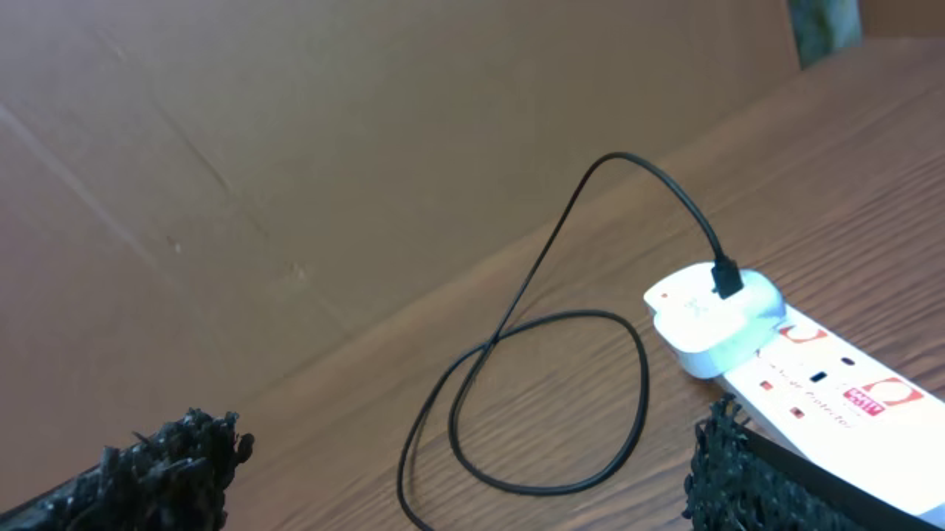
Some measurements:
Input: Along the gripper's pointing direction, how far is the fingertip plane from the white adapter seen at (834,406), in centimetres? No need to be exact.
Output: 12 cm
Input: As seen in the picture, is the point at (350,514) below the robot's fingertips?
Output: yes
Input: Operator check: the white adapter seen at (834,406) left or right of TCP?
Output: right
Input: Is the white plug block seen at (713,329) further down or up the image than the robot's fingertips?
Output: up
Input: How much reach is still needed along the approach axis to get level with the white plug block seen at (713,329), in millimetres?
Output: 165 mm
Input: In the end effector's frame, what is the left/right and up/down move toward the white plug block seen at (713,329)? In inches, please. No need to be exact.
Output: 6 in to the right; 3 in down
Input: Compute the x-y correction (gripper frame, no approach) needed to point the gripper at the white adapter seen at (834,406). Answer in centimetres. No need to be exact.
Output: 18 cm to the right; 9 cm down
